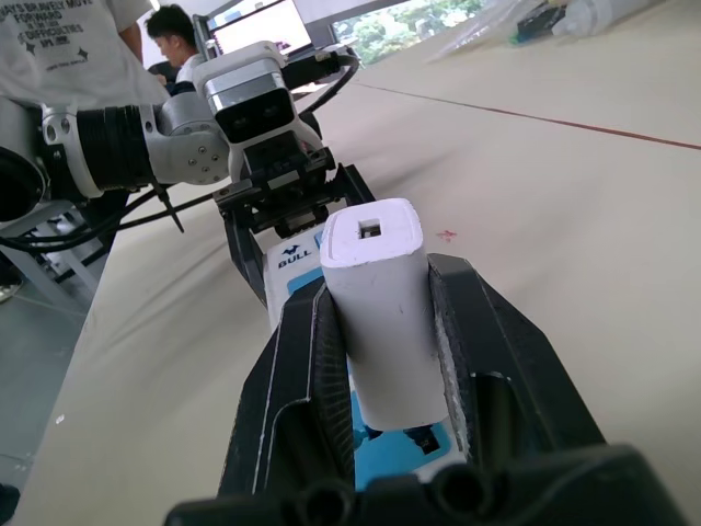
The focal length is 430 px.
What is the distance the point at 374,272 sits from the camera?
8.3cm

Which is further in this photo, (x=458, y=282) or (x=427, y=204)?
(x=427, y=204)

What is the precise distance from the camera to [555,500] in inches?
1.82

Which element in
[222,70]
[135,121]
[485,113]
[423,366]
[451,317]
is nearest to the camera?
[451,317]

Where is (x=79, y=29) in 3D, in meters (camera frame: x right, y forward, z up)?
(-0.551, 0.888, 0.486)

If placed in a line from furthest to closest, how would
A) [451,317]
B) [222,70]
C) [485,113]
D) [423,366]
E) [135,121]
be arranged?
[485,113] → [135,121] → [222,70] → [423,366] → [451,317]

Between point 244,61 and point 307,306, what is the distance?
0.177 meters

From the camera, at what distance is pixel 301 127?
25.2 cm

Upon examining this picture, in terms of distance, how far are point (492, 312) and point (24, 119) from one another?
0.324 m

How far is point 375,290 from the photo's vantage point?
0.084 m

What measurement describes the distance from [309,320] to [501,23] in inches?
22.82

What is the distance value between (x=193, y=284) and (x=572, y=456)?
32.3cm

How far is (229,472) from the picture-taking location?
58 millimetres

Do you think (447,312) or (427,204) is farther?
(427,204)

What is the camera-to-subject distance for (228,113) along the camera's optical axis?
0.216m

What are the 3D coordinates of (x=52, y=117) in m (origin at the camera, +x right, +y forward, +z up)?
(-0.189, 0.276, 0.094)

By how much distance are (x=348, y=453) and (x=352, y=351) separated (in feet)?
0.078

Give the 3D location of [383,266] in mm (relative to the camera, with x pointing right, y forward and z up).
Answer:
(7, 83, -1)

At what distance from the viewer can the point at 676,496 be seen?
0.112 meters

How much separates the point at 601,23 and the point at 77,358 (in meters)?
0.569

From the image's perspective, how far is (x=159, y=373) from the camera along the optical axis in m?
0.261

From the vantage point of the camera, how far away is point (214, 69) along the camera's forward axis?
0.701 feet
